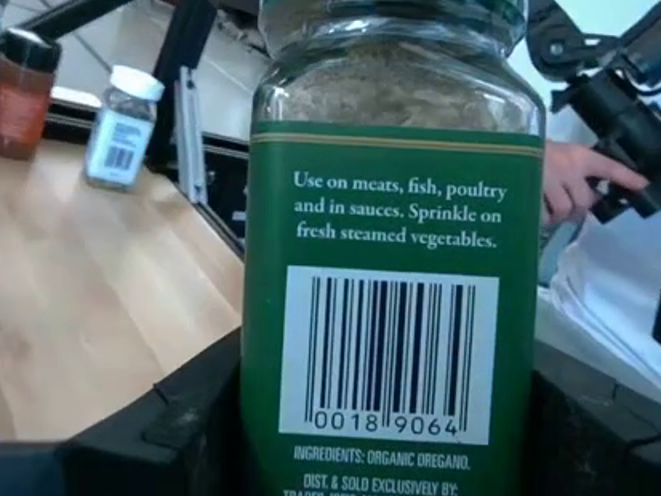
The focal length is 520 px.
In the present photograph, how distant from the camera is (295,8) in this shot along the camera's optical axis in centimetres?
7.9

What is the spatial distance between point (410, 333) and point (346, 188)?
0.02m

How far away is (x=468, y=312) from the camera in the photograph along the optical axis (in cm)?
7.4

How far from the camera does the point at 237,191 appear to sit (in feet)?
2.32

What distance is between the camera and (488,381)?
2.89 inches

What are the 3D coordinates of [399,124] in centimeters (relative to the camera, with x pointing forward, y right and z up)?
(7.3, 1.0, 1.7)

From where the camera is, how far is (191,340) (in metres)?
0.35

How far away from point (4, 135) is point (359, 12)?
1.522ft

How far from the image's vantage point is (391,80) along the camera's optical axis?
74 millimetres

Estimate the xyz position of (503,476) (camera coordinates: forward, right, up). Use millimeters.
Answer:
(74, 24, -32)

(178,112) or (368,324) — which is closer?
(368,324)

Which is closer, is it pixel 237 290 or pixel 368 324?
pixel 368 324

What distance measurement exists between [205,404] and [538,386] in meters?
0.05

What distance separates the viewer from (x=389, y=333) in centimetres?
7.3

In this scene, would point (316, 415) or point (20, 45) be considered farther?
point (20, 45)

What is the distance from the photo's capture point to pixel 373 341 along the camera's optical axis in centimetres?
7.3

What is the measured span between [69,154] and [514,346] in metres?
0.53

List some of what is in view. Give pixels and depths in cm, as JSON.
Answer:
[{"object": "oregano jar", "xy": [392, 232], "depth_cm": 7.4}, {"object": "wood table", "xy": [37, 343], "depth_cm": 28.7}]
